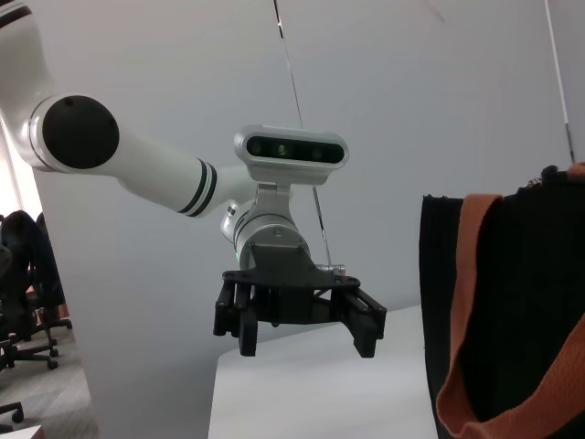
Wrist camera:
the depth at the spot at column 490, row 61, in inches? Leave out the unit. 33.4
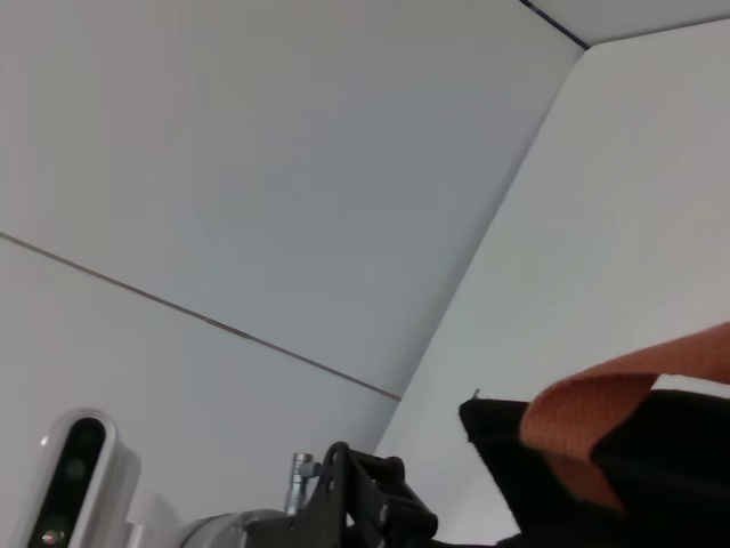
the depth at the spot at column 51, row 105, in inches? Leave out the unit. 22.1
